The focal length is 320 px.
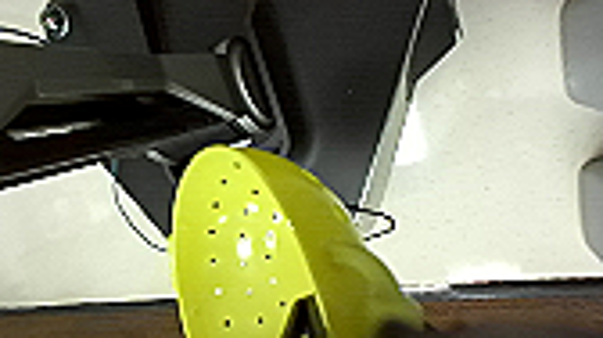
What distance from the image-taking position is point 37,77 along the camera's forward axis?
200 millimetres

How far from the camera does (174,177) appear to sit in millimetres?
500

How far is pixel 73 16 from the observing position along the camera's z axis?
0.572 meters

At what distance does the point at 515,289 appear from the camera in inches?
27.51

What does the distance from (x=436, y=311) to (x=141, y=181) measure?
0.708 m

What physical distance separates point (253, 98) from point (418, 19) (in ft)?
0.693

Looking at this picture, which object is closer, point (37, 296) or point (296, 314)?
point (296, 314)

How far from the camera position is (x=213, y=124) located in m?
0.364

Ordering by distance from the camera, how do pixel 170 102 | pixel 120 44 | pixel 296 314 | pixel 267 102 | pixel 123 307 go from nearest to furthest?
1. pixel 296 314
2. pixel 170 102
3. pixel 267 102
4. pixel 120 44
5. pixel 123 307

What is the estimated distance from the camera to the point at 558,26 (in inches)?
22.90

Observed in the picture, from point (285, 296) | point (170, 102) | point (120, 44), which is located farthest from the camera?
point (120, 44)

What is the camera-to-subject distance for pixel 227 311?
7.87 inches

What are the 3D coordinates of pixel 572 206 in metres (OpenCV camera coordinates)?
(0.536, 0.075, 0.638)

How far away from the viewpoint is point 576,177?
0.627 metres

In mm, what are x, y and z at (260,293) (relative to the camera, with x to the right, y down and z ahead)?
(-25, 76, 199)

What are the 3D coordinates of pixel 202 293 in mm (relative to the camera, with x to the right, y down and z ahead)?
(-60, 76, 199)

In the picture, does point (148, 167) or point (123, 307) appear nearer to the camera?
point (148, 167)

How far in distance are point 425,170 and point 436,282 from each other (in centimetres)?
26.9

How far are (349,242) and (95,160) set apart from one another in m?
0.219

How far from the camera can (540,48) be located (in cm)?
59.6

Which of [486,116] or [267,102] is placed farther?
[486,116]

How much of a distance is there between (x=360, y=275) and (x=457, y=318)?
773 mm

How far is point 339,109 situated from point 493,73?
403mm
